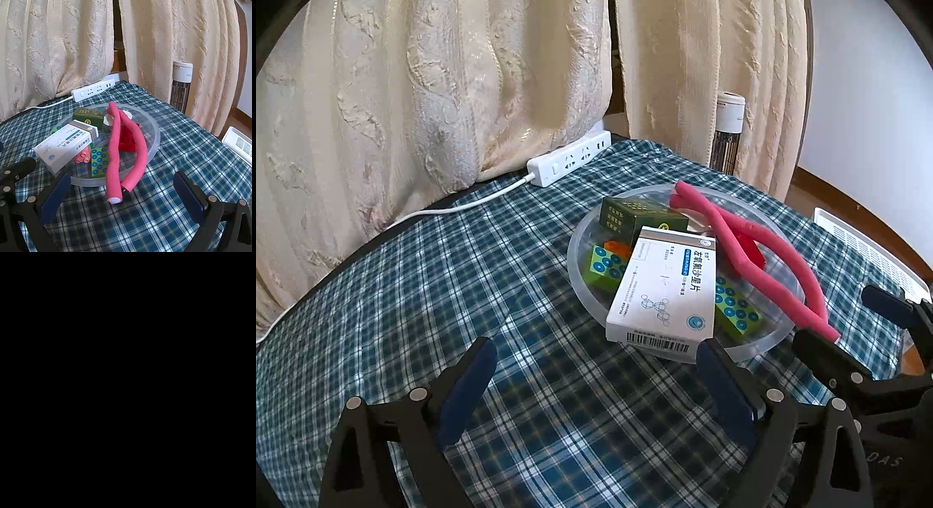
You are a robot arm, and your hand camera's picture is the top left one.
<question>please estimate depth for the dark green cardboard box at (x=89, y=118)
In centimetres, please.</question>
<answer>24.4 cm</answer>
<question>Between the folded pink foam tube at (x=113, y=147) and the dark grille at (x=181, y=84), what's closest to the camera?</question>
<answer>the folded pink foam tube</answer>
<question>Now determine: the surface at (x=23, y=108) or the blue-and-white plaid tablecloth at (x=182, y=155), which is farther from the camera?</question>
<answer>the surface at (x=23, y=108)</answer>
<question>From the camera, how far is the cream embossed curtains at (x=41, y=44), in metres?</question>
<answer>0.293 m</answer>
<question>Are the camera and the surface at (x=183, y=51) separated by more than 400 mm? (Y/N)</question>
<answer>Y</answer>
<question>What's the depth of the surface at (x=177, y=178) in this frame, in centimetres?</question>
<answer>9.3 cm</answer>
